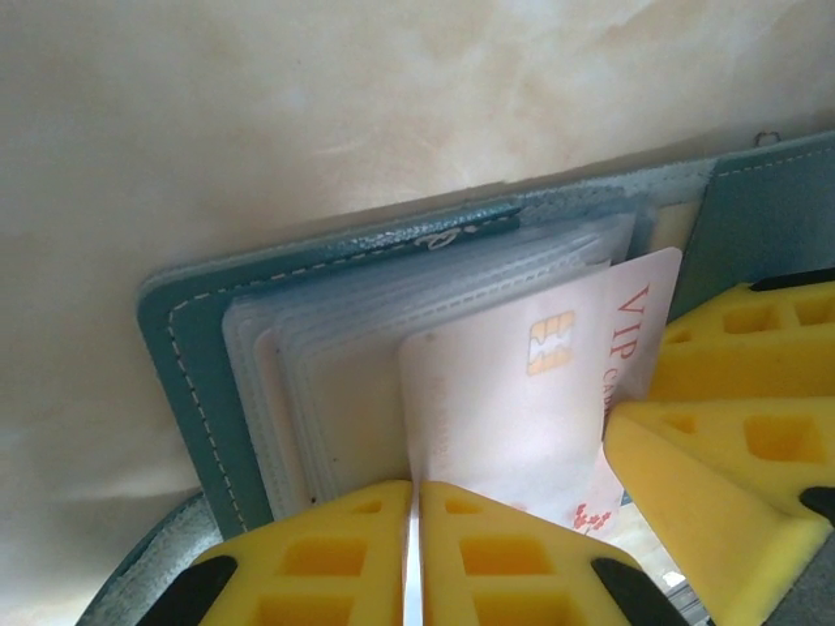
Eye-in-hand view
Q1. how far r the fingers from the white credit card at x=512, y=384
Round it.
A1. 3 cm

